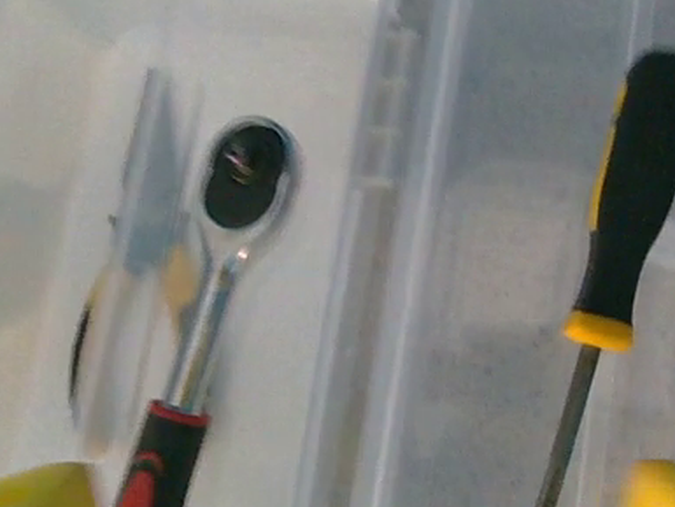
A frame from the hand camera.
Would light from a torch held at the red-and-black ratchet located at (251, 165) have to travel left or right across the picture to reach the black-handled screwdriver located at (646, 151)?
right
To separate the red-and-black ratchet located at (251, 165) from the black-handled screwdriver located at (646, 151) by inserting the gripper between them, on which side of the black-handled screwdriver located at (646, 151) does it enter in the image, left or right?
left
